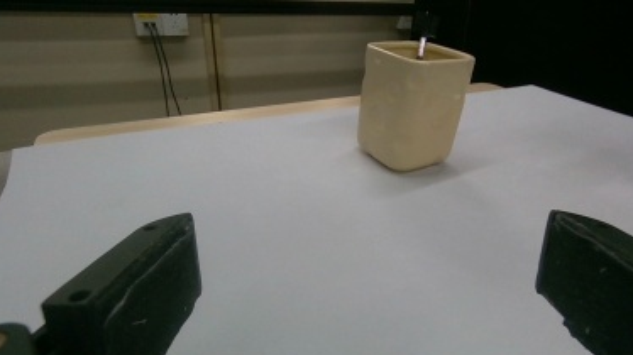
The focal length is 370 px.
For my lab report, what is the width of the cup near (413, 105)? about 3.8 inches
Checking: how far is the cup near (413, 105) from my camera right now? about 12.7 inches
